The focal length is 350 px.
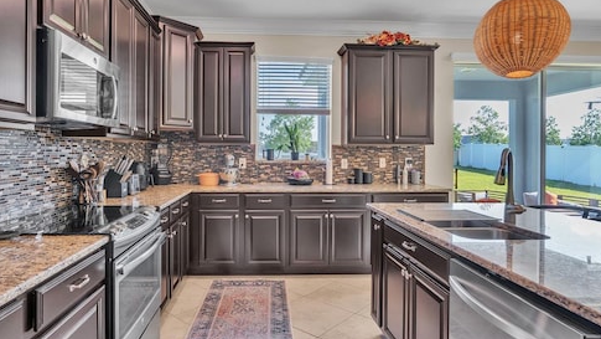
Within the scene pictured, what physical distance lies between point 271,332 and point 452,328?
1.41 metres

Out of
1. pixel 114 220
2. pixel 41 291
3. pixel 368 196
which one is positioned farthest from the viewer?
pixel 368 196

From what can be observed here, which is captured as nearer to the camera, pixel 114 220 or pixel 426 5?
pixel 114 220

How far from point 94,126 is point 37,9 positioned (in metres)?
0.69

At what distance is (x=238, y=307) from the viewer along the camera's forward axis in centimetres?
290

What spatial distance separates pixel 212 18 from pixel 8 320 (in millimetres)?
3784

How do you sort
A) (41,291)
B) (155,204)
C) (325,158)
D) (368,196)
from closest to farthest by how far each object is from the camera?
1. (41,291)
2. (155,204)
3. (368,196)
4. (325,158)

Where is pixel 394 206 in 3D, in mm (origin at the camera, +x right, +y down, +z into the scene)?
(642, 256, 2495)

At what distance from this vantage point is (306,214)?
366 centimetres

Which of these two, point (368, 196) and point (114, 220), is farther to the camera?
point (368, 196)

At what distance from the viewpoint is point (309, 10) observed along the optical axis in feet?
12.7

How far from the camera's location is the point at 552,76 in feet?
15.9

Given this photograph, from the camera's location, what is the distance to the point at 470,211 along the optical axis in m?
2.31

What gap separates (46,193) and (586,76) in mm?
6210

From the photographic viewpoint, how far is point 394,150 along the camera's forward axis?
4.45m

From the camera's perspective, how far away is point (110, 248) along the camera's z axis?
1595 millimetres

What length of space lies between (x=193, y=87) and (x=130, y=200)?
5.22 ft

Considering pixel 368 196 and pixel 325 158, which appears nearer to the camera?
pixel 368 196

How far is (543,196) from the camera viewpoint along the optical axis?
4.83m

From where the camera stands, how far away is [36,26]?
143cm

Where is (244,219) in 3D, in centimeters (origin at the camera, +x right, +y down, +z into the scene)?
(-59, 51, 361)

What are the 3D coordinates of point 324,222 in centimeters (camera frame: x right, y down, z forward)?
(23, 55, 369)

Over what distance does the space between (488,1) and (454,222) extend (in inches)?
114
